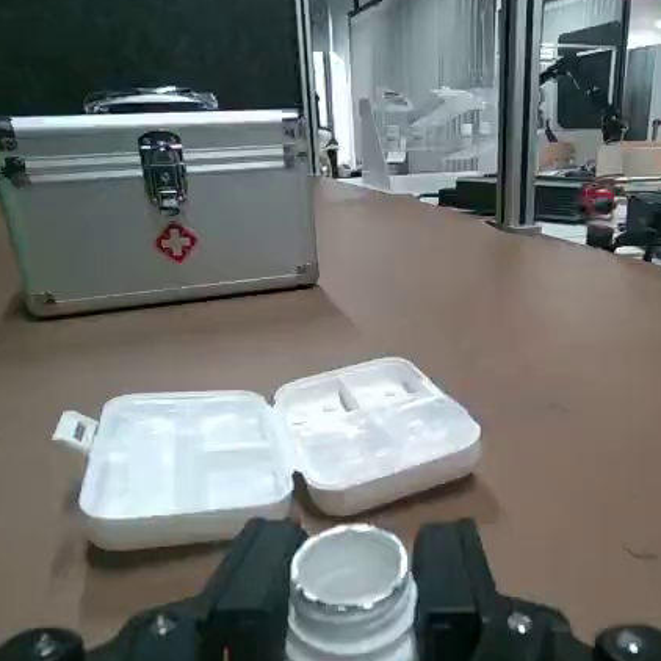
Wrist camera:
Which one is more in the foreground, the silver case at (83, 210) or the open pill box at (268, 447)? open pill box
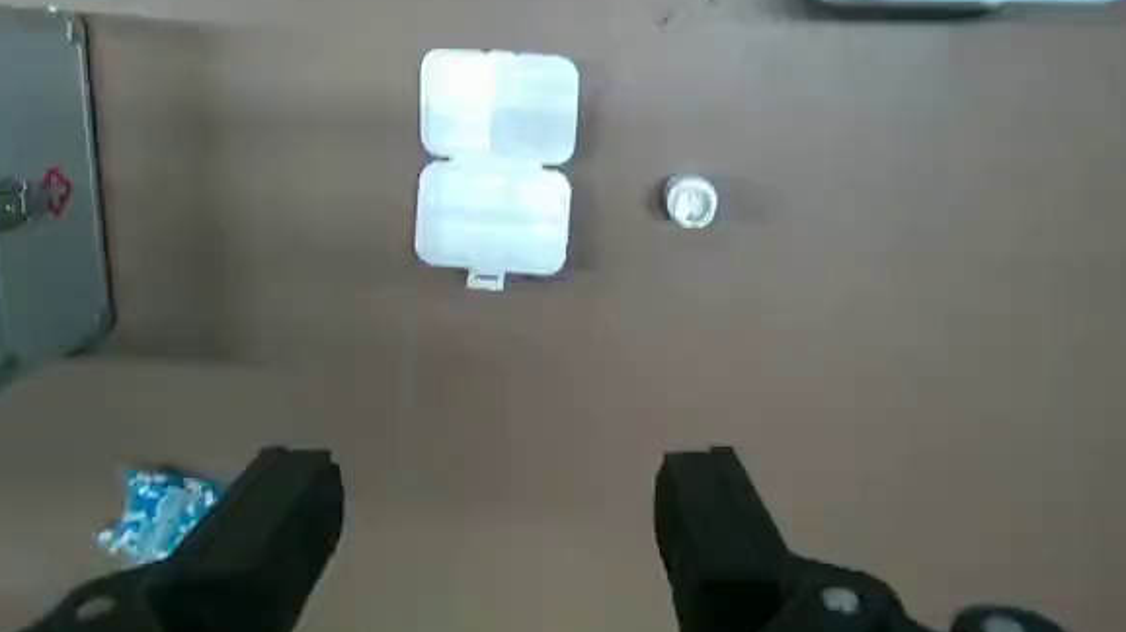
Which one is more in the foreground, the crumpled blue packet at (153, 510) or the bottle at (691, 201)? bottle
